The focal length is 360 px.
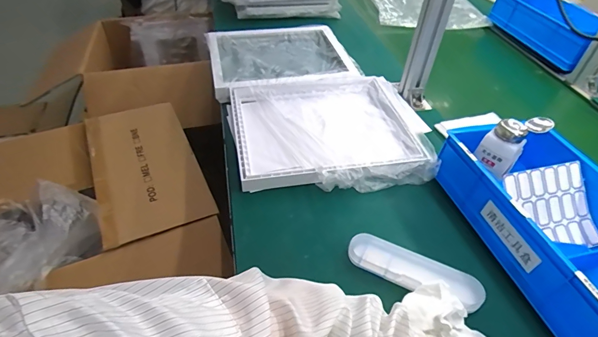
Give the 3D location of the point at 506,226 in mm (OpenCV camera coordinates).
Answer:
(277, 78, 480)

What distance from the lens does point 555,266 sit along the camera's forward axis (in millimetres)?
420

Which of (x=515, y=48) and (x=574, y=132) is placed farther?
(x=515, y=48)

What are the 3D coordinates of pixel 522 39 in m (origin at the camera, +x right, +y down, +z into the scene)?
(0.615, -0.354, 0.990)

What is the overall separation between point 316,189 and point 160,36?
1106 mm

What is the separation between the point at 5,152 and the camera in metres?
0.844

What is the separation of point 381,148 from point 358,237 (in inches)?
7.54

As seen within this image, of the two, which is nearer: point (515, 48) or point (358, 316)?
point (358, 316)

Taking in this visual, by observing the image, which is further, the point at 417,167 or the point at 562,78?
the point at 562,78

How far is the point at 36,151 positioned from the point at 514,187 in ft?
3.286

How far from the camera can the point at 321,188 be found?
23.08 inches

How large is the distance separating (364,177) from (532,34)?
73.5cm

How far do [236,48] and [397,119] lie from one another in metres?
0.469

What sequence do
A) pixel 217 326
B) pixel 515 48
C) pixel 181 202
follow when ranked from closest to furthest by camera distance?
pixel 217 326 < pixel 181 202 < pixel 515 48

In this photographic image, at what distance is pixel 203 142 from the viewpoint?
1.093 metres

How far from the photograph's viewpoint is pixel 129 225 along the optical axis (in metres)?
0.664

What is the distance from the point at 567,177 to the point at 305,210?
15.51 inches

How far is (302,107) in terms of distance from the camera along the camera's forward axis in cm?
73.4

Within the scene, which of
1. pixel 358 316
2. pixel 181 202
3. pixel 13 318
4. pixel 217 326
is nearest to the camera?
pixel 13 318

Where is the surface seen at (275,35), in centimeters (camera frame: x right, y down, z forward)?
(-6.4, -35.4, 95.8)

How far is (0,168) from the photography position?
2.784ft

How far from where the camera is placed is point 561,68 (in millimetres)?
885

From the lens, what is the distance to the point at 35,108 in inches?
51.91
